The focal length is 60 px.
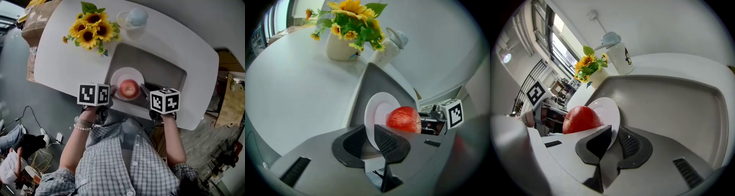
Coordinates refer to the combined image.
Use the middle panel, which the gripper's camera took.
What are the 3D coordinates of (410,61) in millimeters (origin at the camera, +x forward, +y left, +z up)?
(458, -433, 370)

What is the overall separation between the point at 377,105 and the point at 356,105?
2.15 inches

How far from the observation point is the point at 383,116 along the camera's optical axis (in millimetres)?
144

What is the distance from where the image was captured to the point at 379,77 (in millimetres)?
201

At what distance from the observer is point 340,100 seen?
115 mm

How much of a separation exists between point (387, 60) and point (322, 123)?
288 mm

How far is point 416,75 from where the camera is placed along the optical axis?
1.946 feet

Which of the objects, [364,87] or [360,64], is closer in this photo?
[364,87]

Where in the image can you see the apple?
(403, 120)

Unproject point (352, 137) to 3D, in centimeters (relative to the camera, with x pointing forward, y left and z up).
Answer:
(6.9, 2.1, -5.4)

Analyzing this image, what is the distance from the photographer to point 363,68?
0.199 meters

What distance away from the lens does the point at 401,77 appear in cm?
44.8

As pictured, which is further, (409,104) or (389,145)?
(409,104)

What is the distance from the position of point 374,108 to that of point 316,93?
0.433ft

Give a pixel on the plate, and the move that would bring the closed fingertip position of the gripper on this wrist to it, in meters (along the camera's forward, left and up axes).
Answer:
(377,110), offset (0.029, -0.014, 0.021)

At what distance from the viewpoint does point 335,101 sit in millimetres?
108

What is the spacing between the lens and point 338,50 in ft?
0.392

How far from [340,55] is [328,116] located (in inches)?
6.44

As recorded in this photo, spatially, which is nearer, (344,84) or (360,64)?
(344,84)
